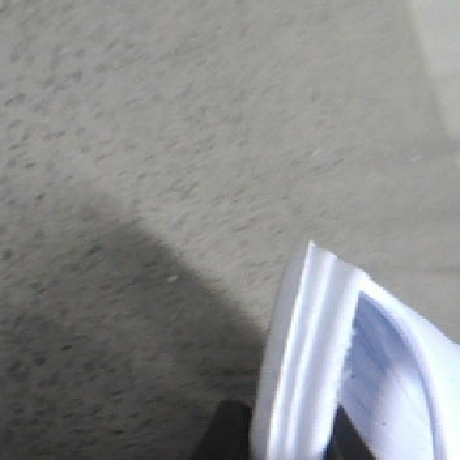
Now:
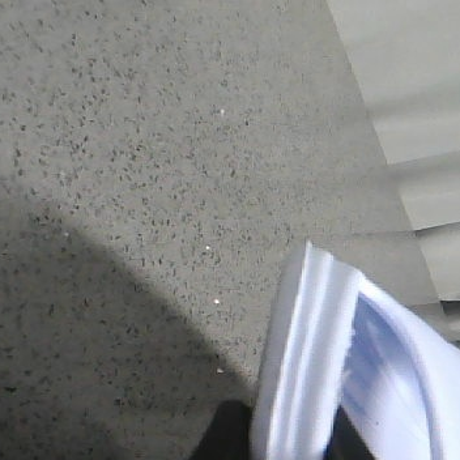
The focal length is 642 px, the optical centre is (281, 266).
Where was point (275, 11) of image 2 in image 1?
[369, 49]
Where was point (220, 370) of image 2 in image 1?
hidden
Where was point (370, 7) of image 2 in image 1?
out of view
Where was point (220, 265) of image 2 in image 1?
hidden
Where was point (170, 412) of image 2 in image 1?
hidden
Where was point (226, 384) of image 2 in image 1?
hidden
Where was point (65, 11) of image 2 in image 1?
[183, 60]
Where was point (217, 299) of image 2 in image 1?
hidden
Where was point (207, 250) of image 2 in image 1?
hidden
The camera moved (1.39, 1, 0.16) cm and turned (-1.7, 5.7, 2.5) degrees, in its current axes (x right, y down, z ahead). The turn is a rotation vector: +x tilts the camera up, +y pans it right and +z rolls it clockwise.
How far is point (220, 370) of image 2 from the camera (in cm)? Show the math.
In image 1: hidden, so can't triangulate
Depth: about 32.1 cm
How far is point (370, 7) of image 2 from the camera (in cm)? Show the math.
In image 1: out of view, so can't triangulate
Depth: about 55.5 cm
